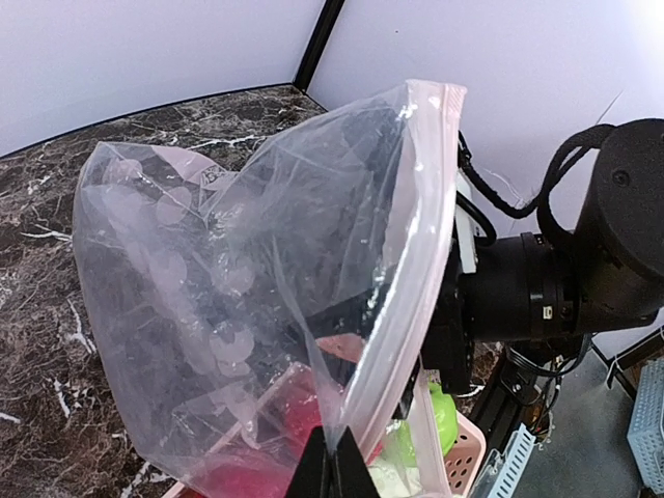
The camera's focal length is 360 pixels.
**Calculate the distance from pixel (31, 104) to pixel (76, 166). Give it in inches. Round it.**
Roughly 5 in

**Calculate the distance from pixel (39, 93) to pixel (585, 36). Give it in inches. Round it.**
Roughly 35 in

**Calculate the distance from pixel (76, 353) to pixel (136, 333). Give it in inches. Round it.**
Roughly 3 in

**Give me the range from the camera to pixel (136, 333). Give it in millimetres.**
Roughly 296 mm

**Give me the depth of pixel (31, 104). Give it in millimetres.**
Roughly 384 mm

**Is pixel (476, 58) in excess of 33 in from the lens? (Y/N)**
N

